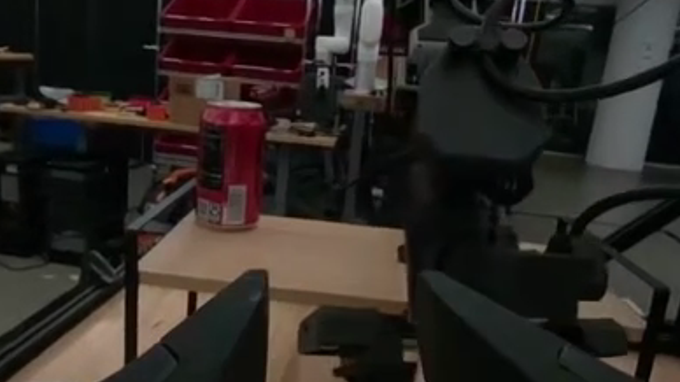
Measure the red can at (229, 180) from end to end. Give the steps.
Actual size ≈ 12.2 cm
Endpoints: (227, 229), (234, 103)
Apparent size = √((234 − 227)² + (229 − 103)²) = 126 px
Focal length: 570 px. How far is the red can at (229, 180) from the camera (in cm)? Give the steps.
Distance = focal length × actual size ÷ apparent size = 570 × 12.2 ÷ 126 = 55.2 cm
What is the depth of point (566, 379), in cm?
6.5
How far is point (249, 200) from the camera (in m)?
0.558
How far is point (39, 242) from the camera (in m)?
3.002
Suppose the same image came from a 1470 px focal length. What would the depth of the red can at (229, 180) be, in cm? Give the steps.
Distance = focal length × actual size ÷ apparent size = 1470 × 12.2 ÷ 126 = 142.3 cm
